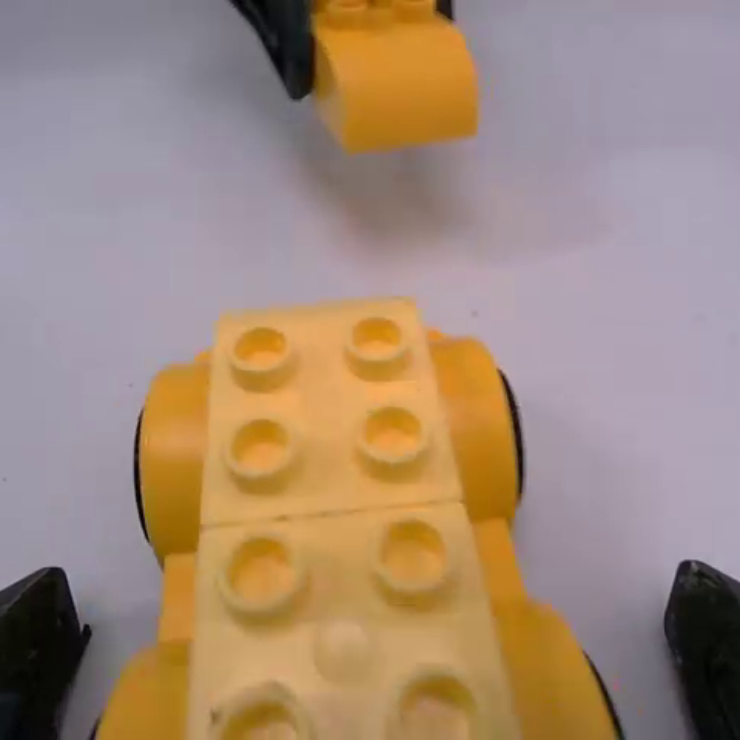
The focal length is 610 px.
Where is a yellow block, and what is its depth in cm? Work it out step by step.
Pixel: (395, 76)
Edge pixels: (316, 75), (475, 75)
Size in pixels = 475 − 316 = 159 px
Physical size ≈ 3.7 cm
Depth = focal length × physical size / size in pixels = 610 × 3.7 / 159 = 14.2 cm
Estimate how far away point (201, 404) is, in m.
0.091
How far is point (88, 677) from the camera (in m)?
0.098
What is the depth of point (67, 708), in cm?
9.5
